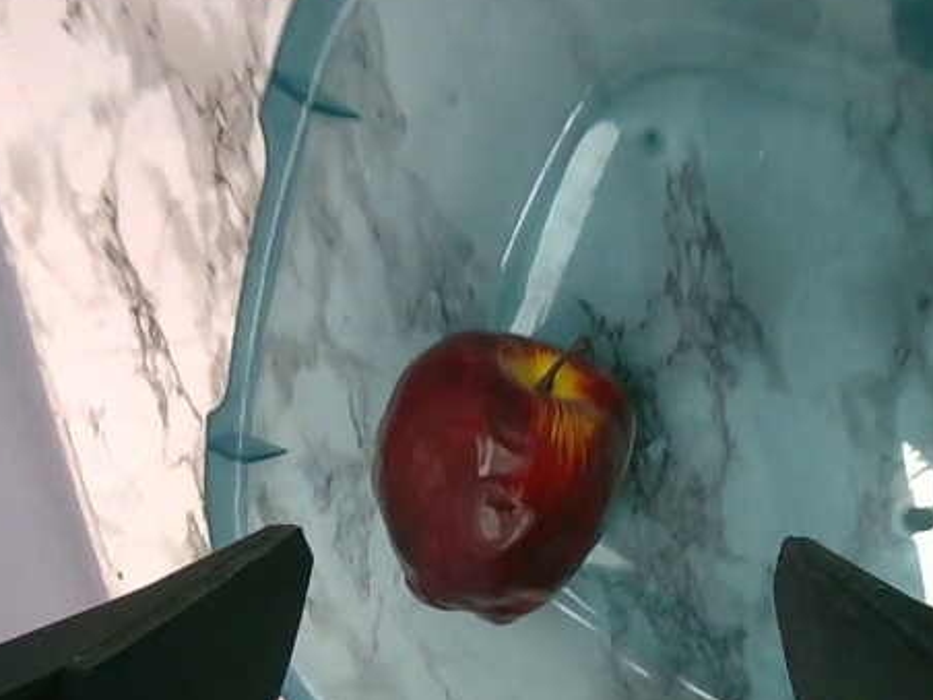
Q1. Could you estimate how far the bright red fruit at 504,432 is from the fingertips of the gripper in mm?
A1. 68mm

